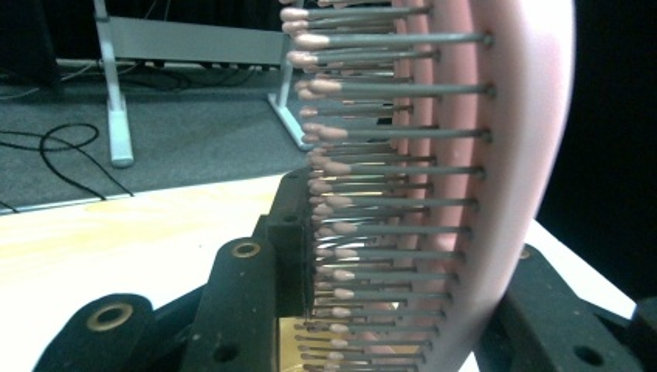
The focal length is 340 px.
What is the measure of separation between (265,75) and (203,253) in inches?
76.25

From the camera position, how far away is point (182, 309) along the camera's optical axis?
0.214ft

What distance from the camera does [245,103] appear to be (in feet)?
5.755

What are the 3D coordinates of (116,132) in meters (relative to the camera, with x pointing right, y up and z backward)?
(-0.811, 0.208, -1.281)

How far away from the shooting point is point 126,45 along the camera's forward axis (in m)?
1.310

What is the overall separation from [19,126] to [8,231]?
4.305 feet

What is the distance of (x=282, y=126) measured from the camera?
65.44 inches

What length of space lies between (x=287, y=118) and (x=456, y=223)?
1654 millimetres

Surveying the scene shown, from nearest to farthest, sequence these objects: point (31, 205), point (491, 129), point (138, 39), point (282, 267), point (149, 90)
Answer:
point (491, 129) < point (282, 267) < point (31, 205) < point (138, 39) < point (149, 90)

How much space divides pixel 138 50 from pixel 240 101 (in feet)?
1.717

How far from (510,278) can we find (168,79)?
1977 mm

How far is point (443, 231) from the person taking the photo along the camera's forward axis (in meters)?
0.063

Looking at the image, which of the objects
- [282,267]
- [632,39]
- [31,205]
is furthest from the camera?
[31,205]

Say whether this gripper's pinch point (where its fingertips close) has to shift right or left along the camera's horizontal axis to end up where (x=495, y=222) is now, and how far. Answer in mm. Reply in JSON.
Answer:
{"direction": "right", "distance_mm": 19}

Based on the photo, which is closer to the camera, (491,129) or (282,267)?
(491,129)

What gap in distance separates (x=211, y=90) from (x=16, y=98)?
0.779m

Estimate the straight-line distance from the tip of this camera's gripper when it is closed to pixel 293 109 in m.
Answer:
1.742

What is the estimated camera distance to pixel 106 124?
1352 mm

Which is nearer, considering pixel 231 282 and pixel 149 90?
pixel 231 282

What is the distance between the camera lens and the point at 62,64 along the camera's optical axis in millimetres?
1528

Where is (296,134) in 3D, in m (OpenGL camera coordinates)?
(-0.149, 0.247, -1.577)

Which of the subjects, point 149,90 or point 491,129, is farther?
point 149,90

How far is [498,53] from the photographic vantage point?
0.161 feet

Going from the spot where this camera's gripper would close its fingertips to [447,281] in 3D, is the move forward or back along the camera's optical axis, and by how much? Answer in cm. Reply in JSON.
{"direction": "back", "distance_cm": 4.7}

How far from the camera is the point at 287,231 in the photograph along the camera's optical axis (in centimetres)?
8.1

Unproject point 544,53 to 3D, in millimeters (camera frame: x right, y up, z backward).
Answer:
(30, 19, -47)

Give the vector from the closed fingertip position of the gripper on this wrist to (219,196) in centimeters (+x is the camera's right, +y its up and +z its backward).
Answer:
(-12.8, -0.3, -25.2)
